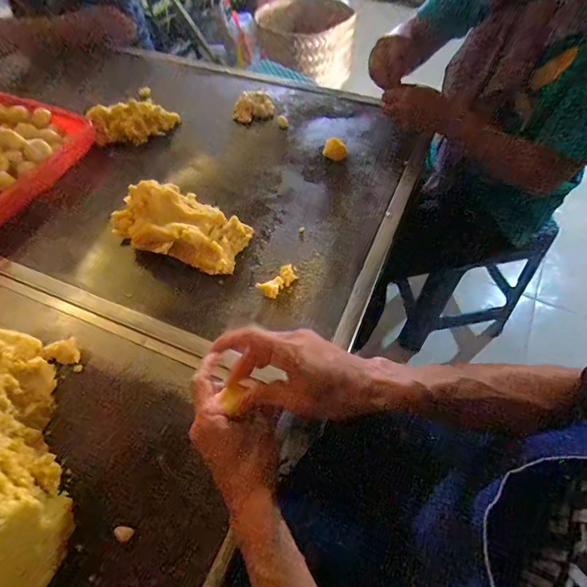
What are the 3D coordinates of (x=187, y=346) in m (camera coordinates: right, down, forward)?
(-0.131, 0.065, 0.469)

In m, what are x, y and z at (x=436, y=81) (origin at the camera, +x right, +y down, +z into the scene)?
(0.334, -0.494, 0.887)

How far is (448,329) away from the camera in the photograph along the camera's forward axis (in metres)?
1.227

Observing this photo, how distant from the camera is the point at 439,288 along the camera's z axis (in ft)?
3.804

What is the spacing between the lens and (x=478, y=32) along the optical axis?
72.5cm

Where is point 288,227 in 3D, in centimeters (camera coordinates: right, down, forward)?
(-0.8, -9.9, 57.0)

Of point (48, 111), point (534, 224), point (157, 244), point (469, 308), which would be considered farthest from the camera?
point (469, 308)

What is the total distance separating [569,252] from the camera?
1644mm

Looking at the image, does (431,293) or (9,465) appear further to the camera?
(431,293)

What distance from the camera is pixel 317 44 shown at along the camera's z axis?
1.610 m

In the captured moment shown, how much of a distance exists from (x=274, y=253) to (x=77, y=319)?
10.70 inches

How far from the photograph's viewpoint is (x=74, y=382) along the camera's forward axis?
451 millimetres

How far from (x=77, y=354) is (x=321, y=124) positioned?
54.7 centimetres

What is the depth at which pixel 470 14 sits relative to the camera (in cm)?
80.3

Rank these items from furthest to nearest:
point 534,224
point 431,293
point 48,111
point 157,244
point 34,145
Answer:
point 431,293 → point 534,224 → point 48,111 → point 34,145 → point 157,244

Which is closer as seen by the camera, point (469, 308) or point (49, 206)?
point (49, 206)

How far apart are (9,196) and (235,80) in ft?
1.599

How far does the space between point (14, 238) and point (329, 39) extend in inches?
60.64

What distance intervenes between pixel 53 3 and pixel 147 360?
97.4 cm

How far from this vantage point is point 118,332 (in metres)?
0.481

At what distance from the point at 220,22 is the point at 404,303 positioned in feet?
5.353

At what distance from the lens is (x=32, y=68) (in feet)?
2.891

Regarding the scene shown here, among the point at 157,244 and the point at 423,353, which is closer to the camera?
the point at 157,244
